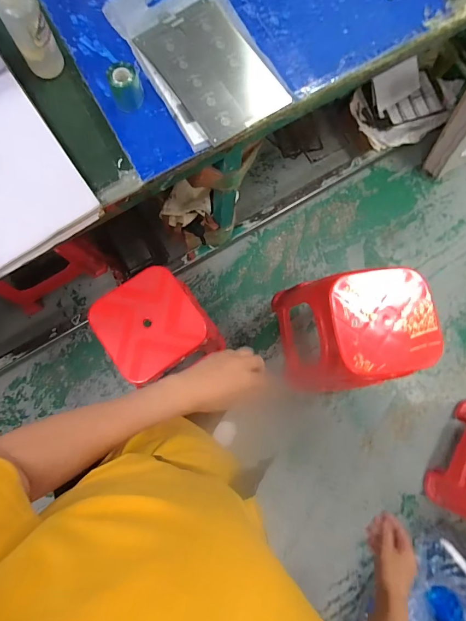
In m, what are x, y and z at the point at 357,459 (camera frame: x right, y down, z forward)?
(0.476, 0.580, 1.378)

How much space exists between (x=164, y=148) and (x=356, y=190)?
1120 mm

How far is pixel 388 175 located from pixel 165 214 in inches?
41.40

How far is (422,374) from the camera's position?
4.797 feet

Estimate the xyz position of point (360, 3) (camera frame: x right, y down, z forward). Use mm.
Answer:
(285, -699, 778)

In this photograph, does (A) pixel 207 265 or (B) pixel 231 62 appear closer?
(B) pixel 231 62

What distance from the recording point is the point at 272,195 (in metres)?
1.548

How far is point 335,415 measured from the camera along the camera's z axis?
138.8 centimetres

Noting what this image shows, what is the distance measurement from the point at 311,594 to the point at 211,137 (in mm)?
1488

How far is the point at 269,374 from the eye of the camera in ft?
4.556

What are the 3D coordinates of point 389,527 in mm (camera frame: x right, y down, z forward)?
(260, 364, 601)

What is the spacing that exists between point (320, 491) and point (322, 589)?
1.030ft

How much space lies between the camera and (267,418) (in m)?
1.360

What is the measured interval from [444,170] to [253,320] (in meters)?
1.047

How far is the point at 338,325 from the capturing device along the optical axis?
976 mm

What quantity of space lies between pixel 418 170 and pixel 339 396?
1.067m

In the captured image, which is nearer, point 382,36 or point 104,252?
point 382,36

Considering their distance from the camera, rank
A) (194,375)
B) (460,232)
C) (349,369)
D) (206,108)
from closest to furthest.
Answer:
1. (194,375)
2. (206,108)
3. (349,369)
4. (460,232)

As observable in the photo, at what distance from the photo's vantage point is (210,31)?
0.722 meters

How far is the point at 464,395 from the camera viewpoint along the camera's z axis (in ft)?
4.703

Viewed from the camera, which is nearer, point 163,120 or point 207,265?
point 163,120

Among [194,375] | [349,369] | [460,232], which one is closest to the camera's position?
[194,375]

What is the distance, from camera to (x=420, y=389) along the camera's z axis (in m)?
1.414
